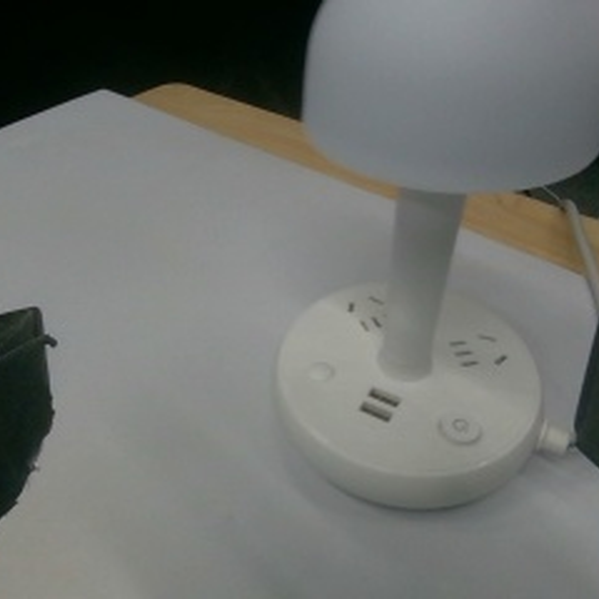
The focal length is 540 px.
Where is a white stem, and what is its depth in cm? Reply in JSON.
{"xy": [428, 220], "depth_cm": 18.5}
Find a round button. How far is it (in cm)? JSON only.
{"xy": [460, 430], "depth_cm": 21.3}
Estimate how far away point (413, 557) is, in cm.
20.9
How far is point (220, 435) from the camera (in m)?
0.257
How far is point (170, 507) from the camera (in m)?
0.232
